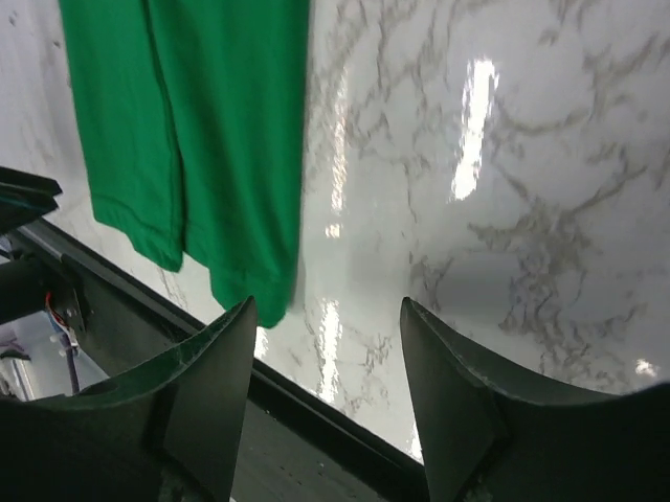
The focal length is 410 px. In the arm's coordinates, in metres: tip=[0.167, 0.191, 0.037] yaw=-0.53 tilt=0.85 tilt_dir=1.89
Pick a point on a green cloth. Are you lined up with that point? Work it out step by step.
Green cloth: at (190, 86)
Where the gripper would land if it went straight down: (367, 287)
Error right in the picture ≈ -0.090 m
Error up in the picture ≈ 0.078 m
Picture right, in the arm's axes = (cos(yaw), sin(yaw)) = (cos(-0.53), sin(-0.53)) = (0.863, -0.506)
Picture up, in the arm's axes = (-sin(yaw), cos(yaw)) = (0.506, 0.863)
Move = error right × picture right + error up × picture up = -0.090 × (0.863, -0.506) + 0.078 × (0.506, 0.863) = (-0.038, 0.113) m
New position = tip + move = (0.167, 0.191) + (-0.038, 0.113) = (0.129, 0.304) m
Distance to move = √((-0.038)² + 0.113²) = 0.119 m
Lined up (within 0.02 m)? 0.119 ≥ 0.02, so no
